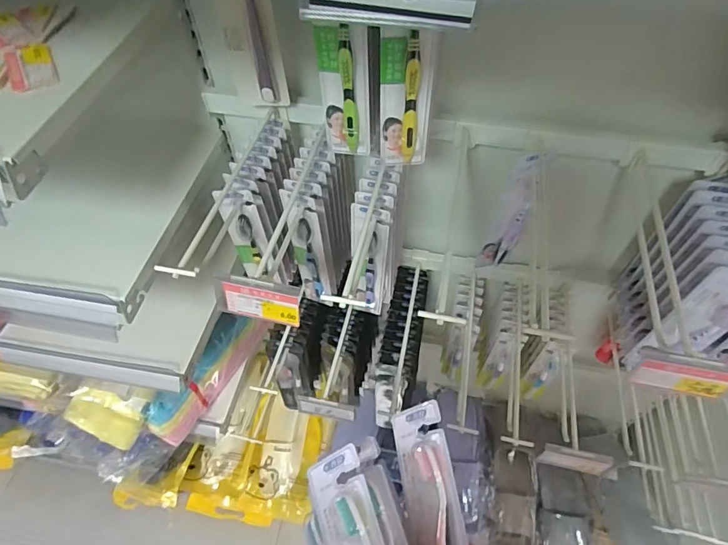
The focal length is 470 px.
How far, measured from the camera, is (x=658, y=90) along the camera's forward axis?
565 millimetres

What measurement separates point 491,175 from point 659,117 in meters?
0.205

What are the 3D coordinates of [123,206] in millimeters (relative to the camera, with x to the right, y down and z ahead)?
(-348, -96, 686)

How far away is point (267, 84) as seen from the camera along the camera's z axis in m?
0.542

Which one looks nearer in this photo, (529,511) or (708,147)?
(708,147)

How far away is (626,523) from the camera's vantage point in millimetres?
1078

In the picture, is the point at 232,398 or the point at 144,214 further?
the point at 232,398

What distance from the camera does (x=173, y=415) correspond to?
796 millimetres

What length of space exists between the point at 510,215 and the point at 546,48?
8.45 inches

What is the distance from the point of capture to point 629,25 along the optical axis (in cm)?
55.1

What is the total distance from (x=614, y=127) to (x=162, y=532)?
1.399 m

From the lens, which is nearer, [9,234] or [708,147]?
[708,147]

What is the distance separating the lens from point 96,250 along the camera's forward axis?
2.327ft

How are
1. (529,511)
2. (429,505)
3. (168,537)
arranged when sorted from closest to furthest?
(429,505) < (529,511) < (168,537)

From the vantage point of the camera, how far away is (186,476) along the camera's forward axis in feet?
3.804

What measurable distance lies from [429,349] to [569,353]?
24.28 inches

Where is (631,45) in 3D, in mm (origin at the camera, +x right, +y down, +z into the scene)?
(316, -268, 559)

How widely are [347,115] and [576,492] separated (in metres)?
1.138

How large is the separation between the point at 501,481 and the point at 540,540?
0.484 ft

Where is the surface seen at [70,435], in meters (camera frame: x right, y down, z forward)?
(-0.803, 0.446, 1.296)

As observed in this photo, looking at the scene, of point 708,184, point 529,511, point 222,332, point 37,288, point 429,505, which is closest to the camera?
point 429,505

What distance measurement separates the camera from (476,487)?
3.778 ft

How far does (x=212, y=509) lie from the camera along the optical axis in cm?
120.1
